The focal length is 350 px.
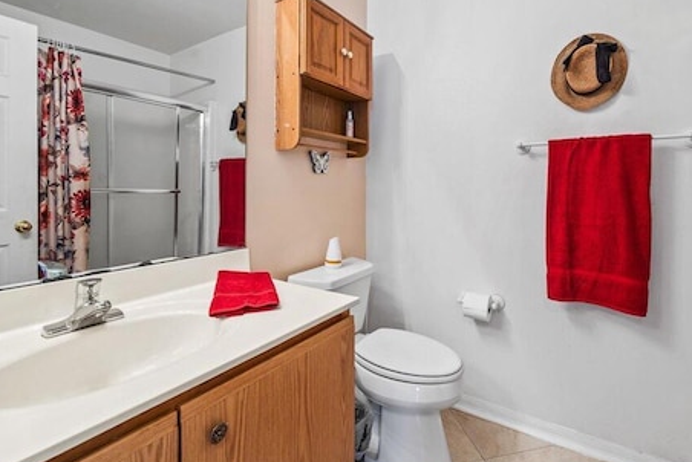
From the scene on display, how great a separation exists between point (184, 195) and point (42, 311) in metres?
0.46

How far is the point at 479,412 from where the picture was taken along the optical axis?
1.77m

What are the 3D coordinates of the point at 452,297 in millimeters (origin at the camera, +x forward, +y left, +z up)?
(1793, -553, -326)

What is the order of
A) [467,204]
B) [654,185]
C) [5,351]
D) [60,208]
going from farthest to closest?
[467,204]
[654,185]
[60,208]
[5,351]

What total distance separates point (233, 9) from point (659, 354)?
2062 millimetres

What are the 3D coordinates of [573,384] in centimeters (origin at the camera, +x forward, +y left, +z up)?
(150, -98, -65)

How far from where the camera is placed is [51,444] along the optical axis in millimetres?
530

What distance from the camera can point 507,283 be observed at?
162 cm

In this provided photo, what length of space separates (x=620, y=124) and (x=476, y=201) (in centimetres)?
65

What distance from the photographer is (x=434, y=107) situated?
1.74m

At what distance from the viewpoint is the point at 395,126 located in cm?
188

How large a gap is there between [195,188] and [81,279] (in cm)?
41

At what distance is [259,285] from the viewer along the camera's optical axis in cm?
116

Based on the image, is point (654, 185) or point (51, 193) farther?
point (654, 185)

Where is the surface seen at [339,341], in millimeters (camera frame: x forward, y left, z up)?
(1009, 9, -295)

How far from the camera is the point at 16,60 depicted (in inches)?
34.8

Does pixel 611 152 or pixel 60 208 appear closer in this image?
pixel 60 208

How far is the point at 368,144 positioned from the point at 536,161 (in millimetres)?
834

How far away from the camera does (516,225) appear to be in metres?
1.56

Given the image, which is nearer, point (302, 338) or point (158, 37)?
point (302, 338)

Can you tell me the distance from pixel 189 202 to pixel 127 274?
0.92 feet

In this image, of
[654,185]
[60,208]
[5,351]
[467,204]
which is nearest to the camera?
[5,351]

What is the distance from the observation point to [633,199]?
1238 mm
